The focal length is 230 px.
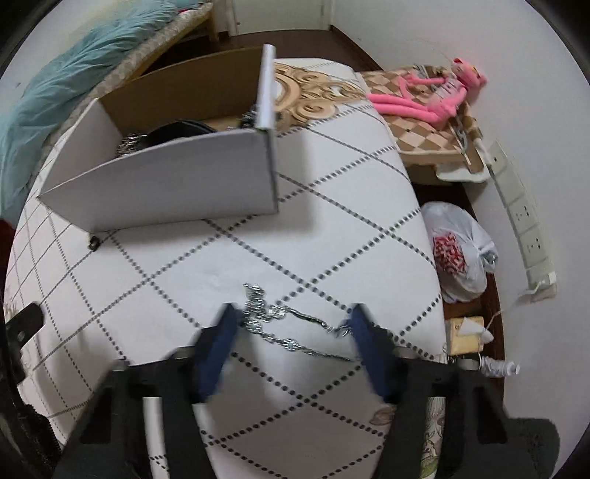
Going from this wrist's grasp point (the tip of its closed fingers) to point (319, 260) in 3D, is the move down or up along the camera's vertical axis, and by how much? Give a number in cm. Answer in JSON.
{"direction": "up", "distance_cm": 3.0}

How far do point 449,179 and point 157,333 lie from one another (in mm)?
668

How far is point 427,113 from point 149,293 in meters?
0.763

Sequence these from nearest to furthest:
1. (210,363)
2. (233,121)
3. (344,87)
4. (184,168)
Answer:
1. (210,363)
2. (184,168)
3. (233,121)
4. (344,87)

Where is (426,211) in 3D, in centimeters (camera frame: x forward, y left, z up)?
(56.0, -37.7, 11.1)

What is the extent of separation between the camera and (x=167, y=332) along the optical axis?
0.121m

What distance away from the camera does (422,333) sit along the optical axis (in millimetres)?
119

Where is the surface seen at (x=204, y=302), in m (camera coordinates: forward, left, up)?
(0.128, 0.053, -0.031)

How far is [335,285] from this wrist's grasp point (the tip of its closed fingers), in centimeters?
2.9

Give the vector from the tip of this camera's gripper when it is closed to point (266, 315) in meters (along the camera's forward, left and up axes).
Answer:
(-0.004, 0.016, 0.000)

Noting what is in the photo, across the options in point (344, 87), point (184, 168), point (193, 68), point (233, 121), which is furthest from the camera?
point (344, 87)

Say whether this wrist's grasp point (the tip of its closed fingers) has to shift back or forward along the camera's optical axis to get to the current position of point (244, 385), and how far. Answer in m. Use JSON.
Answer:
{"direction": "back", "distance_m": 0.018}

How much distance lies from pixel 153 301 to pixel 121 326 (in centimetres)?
3.6

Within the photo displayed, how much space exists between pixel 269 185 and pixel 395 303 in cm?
10.1

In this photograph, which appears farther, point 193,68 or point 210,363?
point 193,68

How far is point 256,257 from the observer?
138 millimetres

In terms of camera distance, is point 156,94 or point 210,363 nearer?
point 210,363

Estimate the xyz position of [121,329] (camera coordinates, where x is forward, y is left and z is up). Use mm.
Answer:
(119, 121, -56)

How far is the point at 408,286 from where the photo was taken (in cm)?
13.0

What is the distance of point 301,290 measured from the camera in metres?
0.131

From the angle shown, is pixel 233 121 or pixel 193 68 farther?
pixel 233 121

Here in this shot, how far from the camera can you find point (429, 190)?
659 mm

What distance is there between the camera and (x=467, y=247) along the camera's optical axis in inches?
16.50

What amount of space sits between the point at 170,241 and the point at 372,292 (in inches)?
5.40

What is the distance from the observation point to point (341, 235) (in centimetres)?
14.2

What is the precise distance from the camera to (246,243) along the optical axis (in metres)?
0.141

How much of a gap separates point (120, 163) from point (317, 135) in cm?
15.1
